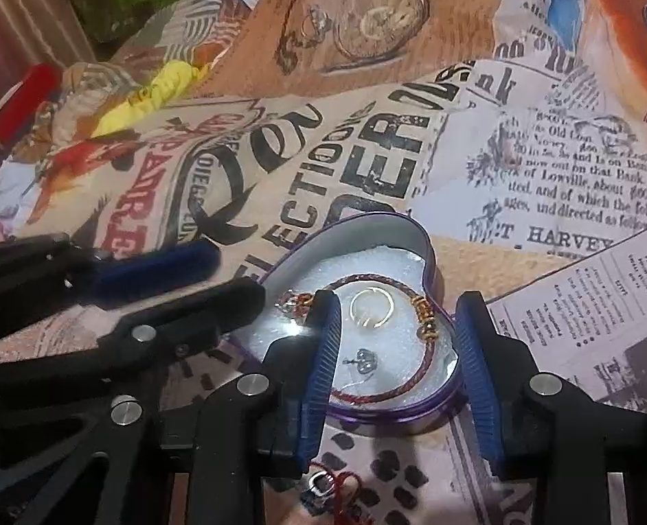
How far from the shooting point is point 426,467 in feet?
0.517

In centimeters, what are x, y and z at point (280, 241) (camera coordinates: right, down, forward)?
(-2.5, -1.2, 24.4)

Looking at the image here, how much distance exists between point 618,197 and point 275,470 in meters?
0.223

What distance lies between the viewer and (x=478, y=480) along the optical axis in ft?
0.482

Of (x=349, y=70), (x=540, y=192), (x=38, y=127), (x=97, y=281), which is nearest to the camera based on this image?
(x=97, y=281)

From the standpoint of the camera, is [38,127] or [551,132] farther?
[38,127]

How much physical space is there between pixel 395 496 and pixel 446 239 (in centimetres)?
13.4

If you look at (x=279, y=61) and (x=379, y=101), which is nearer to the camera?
(x=379, y=101)

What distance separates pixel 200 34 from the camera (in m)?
0.890

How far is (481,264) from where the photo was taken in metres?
0.205

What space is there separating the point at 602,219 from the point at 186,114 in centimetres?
43.8

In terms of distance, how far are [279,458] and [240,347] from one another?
11.2cm

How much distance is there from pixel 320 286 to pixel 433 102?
0.163m

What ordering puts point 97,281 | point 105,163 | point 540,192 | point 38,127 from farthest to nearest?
1. point 38,127
2. point 105,163
3. point 540,192
4. point 97,281

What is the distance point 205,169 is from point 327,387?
25.2cm

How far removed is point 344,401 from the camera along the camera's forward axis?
158mm

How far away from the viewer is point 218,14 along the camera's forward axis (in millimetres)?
883

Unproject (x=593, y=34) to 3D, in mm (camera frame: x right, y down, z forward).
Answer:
(309, -260, 367)

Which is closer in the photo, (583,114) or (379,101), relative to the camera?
(583,114)

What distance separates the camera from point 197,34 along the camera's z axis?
895mm

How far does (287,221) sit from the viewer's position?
25.6 cm

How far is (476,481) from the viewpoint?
0.482 feet

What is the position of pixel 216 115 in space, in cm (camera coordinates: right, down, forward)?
(-12.7, -16.2, 45.4)
